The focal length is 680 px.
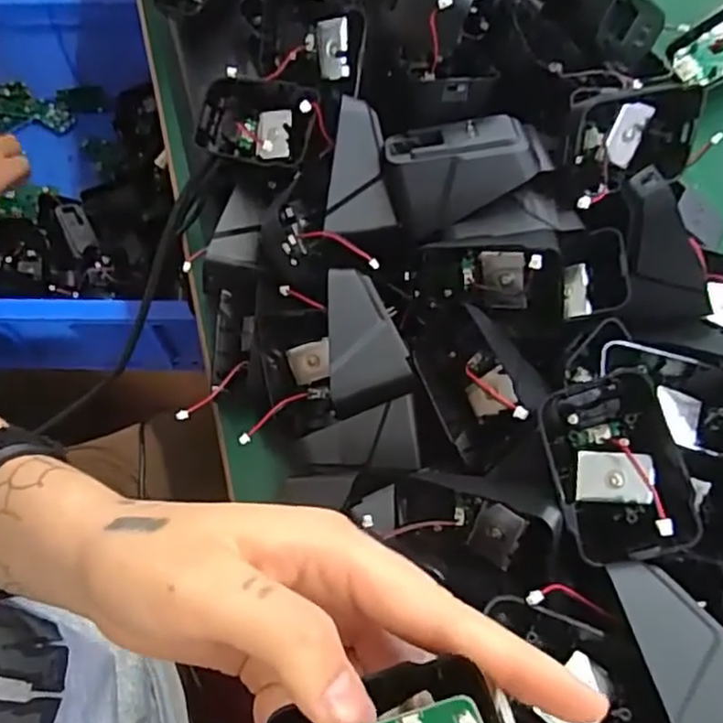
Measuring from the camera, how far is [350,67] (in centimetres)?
37.1

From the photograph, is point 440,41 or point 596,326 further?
point 440,41

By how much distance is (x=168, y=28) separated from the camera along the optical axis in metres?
0.444

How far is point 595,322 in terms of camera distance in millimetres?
309

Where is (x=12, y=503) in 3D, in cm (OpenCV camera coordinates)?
(-12.9, 5.3, 23.9)

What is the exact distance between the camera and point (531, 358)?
31.2 centimetres

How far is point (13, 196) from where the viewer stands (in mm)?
789

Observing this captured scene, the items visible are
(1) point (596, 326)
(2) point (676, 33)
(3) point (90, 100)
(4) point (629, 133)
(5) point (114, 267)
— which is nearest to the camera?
(1) point (596, 326)

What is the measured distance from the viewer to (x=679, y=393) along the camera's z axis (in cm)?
31.1

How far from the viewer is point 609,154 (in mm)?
344

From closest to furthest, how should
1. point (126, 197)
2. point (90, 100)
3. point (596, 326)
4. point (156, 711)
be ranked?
point (596, 326)
point (156, 711)
point (126, 197)
point (90, 100)

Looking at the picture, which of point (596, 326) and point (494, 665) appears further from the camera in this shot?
point (596, 326)

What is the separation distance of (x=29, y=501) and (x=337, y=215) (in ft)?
0.627

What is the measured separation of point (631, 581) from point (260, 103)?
0.305 metres

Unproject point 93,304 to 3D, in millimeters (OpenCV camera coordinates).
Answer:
(-239, -50, 597)

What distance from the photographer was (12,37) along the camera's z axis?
2.577 feet

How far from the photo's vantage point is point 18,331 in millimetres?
658

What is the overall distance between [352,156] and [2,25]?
0.653 m

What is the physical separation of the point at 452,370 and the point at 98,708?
24.2 centimetres

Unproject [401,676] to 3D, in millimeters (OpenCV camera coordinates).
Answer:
(10, 82, 170)

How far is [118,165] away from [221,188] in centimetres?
47.8

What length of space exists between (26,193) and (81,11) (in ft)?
0.680
